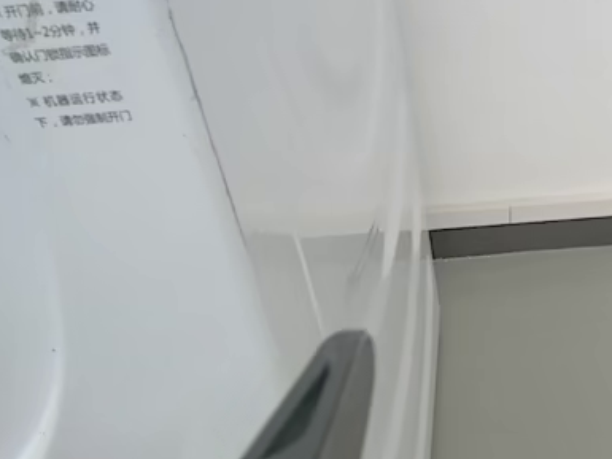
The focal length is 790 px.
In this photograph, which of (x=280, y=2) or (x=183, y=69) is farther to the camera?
(x=280, y=2)

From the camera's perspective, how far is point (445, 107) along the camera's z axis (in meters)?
0.89

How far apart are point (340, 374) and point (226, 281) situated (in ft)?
0.65

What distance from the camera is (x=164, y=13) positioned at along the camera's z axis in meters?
0.25

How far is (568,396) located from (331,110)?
44.7 centimetres

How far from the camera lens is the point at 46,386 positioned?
1.150ft

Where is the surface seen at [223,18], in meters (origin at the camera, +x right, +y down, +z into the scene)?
(-0.026, -0.071, 0.292)

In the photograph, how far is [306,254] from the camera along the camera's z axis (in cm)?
36.2

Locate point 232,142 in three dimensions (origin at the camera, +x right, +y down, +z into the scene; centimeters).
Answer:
(-2.3, -2.9, 28.7)

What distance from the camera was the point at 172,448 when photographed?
35.0 cm

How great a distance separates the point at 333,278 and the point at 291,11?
0.13 metres

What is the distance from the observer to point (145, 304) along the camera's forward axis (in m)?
0.31

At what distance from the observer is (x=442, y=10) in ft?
2.73

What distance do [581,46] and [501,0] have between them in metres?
0.10

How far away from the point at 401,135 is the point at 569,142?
0.26m

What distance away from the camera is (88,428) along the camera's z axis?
0.35 meters

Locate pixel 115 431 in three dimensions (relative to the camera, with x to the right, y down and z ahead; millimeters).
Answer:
(-77, 84, 349)

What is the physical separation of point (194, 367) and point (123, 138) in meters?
0.10

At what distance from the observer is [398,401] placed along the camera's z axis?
22.38 inches
